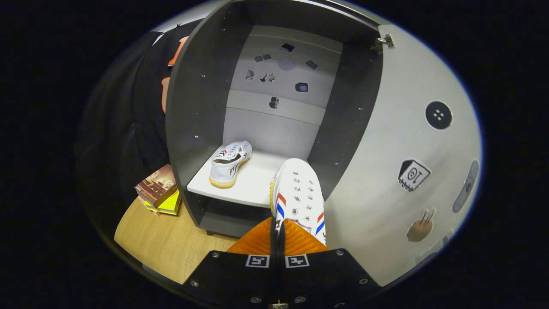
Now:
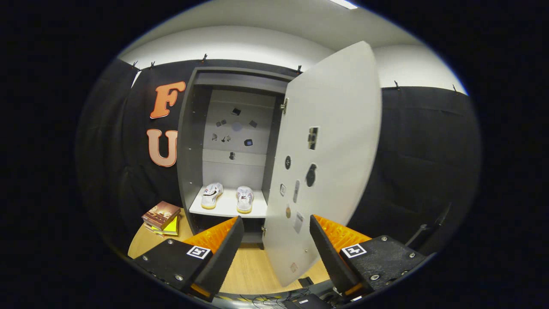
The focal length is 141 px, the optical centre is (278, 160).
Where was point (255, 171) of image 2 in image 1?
[305, 130]
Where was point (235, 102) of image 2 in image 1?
[287, 38]
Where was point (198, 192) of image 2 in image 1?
[212, 154]
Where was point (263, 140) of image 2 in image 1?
[324, 87]
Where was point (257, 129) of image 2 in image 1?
[316, 72]
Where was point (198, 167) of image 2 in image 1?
[217, 115]
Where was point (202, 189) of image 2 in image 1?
[219, 150]
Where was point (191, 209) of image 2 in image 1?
[191, 185]
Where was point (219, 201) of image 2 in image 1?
[242, 173]
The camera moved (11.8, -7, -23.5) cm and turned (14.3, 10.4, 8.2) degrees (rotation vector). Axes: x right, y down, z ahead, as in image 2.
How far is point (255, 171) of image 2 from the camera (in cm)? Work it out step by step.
Match in image 1: (305, 130)
Lens distortion: small
Corrected for the turn = (305, 130) rotated by (-14.3, -10.4, -8.2) degrees = (277, 164)
Parallax in x = 277 - 255 = 22 px
Pixels from centre = 277 - 278 = -1 px
Depth = (focal length · move right - pixels from centre · move ahead) / parallax = (141 · 11.8 - (-1) · (-23.5)) / 22 = (1663.8 - 23.5) / 22 = 1640.3 / 22 = 74.6 cm
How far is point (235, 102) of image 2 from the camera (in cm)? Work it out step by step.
Match in image 1: (287, 38)
Lens distortion: too large to triangulate
Depth by eye ≈ 63.2 cm
